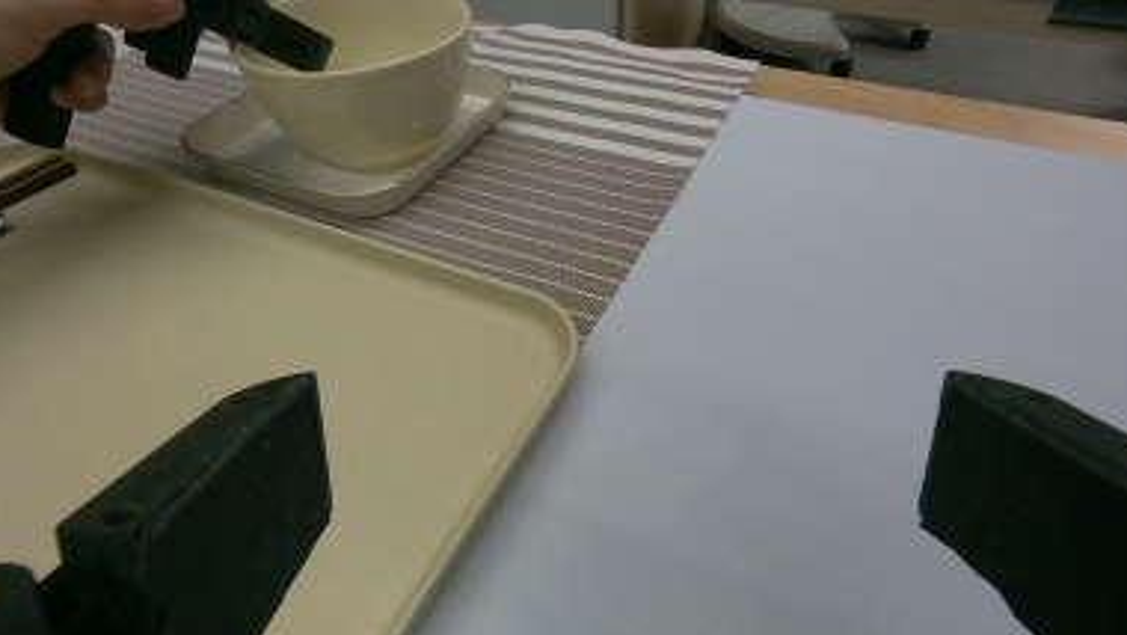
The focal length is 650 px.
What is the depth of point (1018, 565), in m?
0.075
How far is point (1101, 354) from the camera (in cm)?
24.9
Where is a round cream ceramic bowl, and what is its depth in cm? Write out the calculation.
Pixel: (363, 111)
Opposite edges: (250, 86), (464, 86)
Span in the image = 464 - 250 = 214 px
Physical span: about 10.2 cm
Distance = focal length * physical span / span in the image = 650 * 10.2 / 214 = 31.0 cm
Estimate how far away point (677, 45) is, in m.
1.719
